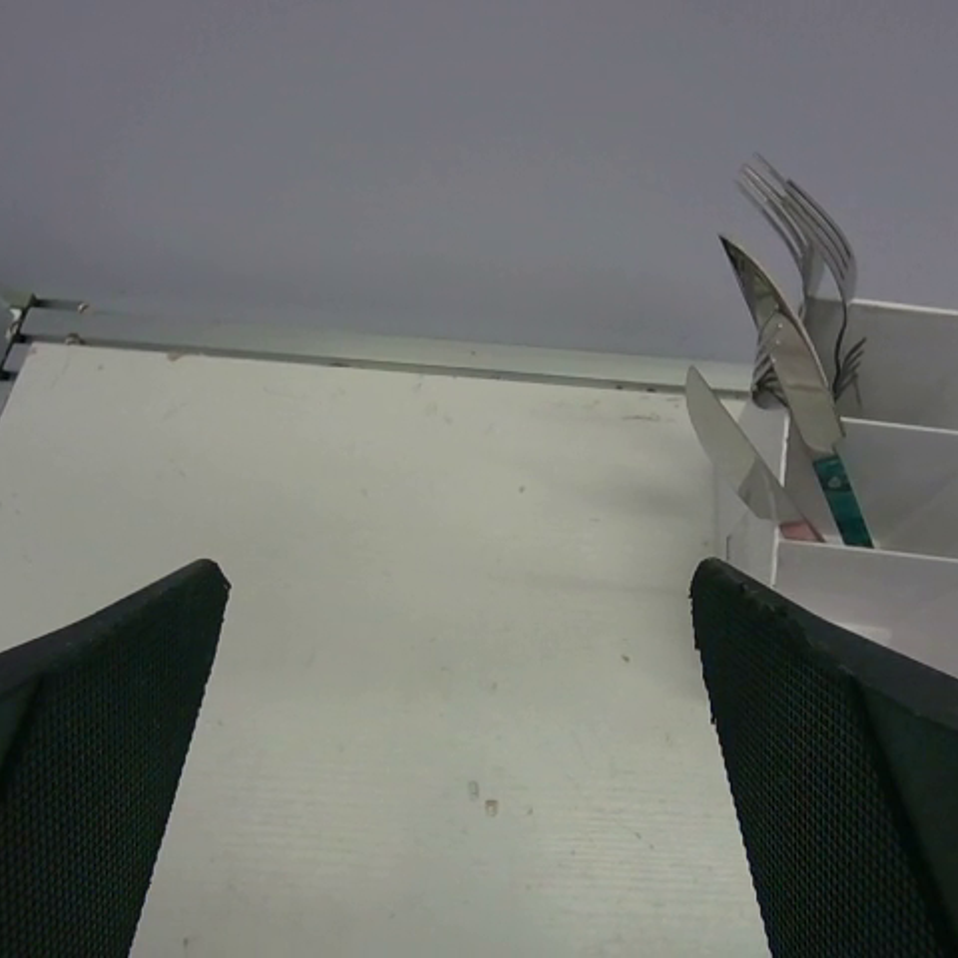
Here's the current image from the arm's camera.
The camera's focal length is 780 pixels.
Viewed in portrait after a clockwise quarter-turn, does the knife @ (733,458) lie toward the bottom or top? bottom
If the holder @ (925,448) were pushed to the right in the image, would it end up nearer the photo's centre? no
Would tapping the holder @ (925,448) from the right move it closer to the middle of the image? yes
